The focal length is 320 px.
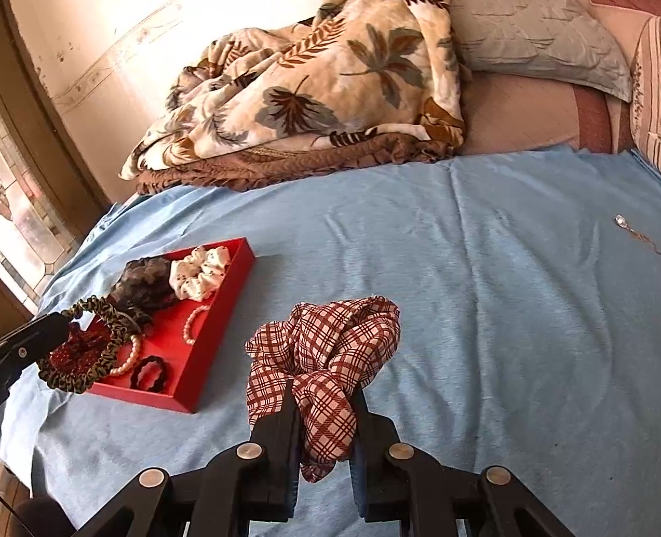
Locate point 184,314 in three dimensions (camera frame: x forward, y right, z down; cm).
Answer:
(37.5, -18.7, 5.6)

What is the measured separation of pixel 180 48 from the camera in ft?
2.418

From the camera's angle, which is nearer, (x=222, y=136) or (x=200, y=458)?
(x=200, y=458)

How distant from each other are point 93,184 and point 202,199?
0.880 meters

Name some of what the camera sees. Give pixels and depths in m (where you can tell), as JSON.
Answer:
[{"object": "small pendant", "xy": [623, 221]}, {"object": "blue bedsheet", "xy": [507, 310], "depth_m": 0.265}, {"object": "red plaid scrunchie", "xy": [325, 347], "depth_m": 0.120}]

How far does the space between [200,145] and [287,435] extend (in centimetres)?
64.8

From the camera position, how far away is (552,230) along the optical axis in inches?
12.60

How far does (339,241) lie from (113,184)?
1.205m

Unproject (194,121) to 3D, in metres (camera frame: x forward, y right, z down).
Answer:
(0.627, -0.302, -0.344)

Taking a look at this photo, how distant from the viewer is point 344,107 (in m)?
0.492

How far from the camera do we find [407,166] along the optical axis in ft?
1.742

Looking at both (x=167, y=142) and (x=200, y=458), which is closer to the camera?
(x=200, y=458)

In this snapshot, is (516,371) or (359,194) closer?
(516,371)

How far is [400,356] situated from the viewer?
0.864ft

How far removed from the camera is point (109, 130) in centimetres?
95.5

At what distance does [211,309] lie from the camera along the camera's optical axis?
32.2cm

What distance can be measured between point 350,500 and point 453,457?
0.078 metres

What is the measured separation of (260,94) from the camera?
0.521m
